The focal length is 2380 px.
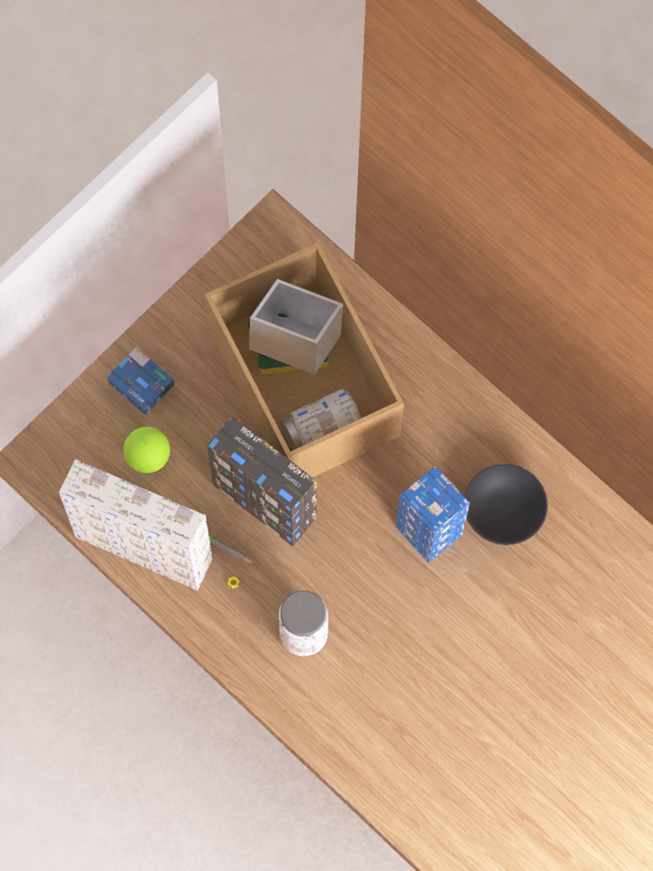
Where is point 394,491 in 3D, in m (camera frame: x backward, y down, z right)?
(-3.824, 0.090, 0.110)

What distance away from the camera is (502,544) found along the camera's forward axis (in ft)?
12.316

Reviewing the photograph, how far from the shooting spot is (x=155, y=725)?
15.144ft

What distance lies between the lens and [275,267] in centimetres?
376.1

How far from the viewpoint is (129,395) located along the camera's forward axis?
12.600 feet

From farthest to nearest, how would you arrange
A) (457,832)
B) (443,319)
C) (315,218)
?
(315,218) → (443,319) → (457,832)

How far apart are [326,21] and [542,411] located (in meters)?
1.049

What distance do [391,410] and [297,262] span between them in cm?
29.4

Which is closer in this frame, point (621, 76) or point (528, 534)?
point (528, 534)

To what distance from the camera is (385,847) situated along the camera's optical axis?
4548 millimetres

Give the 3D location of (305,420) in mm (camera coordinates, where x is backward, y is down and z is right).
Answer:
(-3786, -24, -33)

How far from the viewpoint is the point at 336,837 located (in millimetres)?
4553

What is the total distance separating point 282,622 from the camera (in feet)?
11.850

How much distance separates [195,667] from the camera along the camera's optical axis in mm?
4650

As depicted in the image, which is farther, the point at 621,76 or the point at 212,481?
the point at 621,76

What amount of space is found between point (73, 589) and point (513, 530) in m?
1.210

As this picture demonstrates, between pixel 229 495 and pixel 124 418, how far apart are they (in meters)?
0.221
